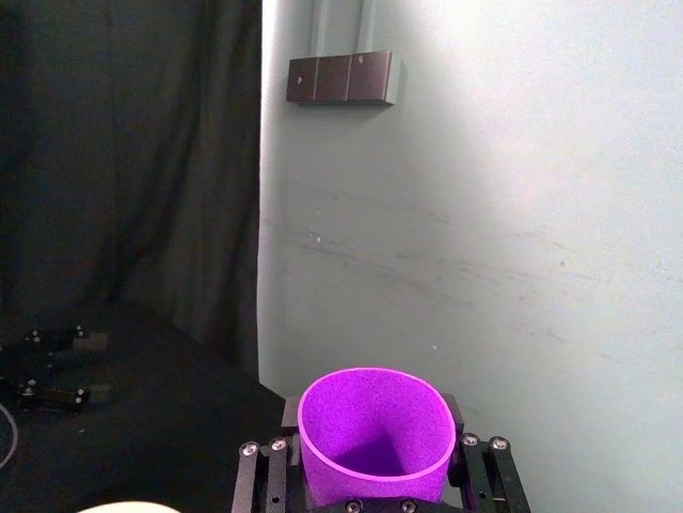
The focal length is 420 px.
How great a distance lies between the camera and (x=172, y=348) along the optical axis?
72.3 cm

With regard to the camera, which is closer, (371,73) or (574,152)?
(574,152)

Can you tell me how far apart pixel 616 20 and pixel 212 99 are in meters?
0.75

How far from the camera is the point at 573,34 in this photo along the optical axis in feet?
1.96

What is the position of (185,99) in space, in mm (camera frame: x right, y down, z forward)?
(-332, -336, 893)

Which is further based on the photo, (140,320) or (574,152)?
(140,320)

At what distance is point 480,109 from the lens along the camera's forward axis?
27.15 inches

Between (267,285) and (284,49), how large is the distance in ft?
1.83

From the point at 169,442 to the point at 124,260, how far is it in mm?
522

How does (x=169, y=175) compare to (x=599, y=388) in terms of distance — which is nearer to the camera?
(x=599, y=388)

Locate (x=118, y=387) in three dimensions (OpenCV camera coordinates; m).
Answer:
(-0.318, 0.186, 0.597)

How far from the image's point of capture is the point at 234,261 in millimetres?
976

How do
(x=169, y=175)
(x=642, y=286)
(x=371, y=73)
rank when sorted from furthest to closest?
(x=169, y=175), (x=371, y=73), (x=642, y=286)

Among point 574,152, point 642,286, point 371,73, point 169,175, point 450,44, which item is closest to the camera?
point 642,286

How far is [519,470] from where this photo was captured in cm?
69.7

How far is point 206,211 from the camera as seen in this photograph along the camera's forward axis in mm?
974

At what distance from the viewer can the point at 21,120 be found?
0.73m

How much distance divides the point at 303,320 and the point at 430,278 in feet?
1.15

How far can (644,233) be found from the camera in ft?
1.85

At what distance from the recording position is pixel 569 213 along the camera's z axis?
2.030 feet

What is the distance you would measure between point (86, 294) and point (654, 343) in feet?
3.28

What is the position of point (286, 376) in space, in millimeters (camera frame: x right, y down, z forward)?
(-136, 299, 1051)

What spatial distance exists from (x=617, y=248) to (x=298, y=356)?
2.299 feet
